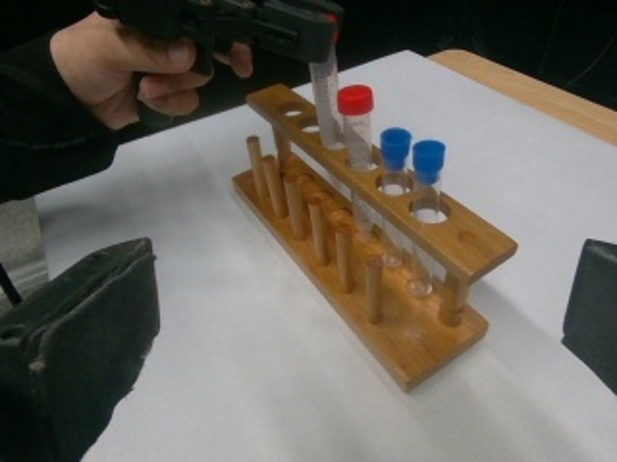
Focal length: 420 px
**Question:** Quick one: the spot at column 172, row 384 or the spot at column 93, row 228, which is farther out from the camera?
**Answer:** the spot at column 93, row 228

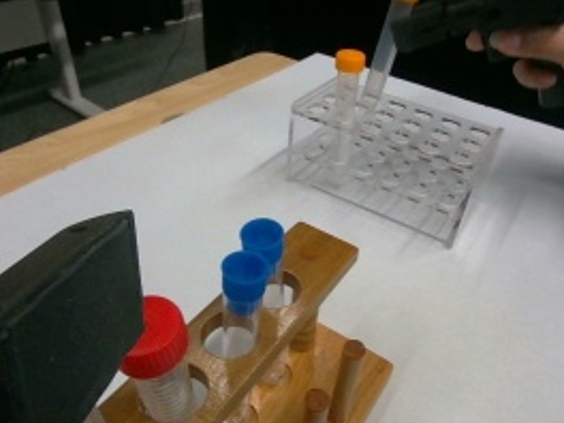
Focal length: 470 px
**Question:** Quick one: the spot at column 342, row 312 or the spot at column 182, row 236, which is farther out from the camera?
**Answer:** the spot at column 182, row 236

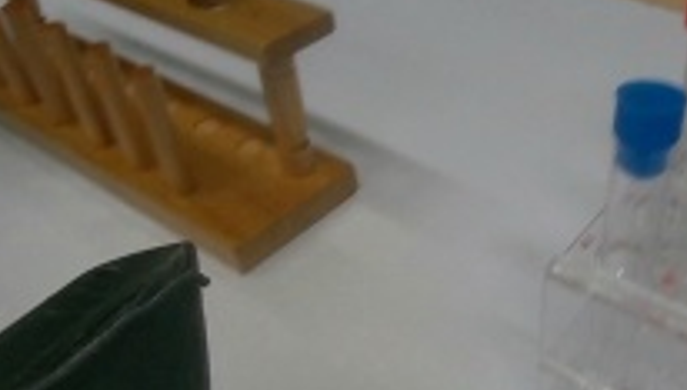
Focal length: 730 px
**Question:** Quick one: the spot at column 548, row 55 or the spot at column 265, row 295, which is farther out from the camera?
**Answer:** the spot at column 548, row 55

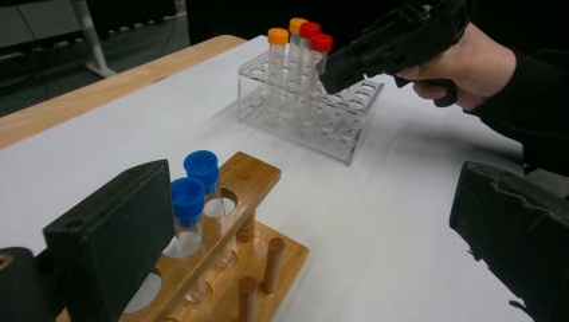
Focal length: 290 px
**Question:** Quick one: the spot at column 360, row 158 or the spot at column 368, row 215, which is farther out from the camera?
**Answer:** the spot at column 360, row 158

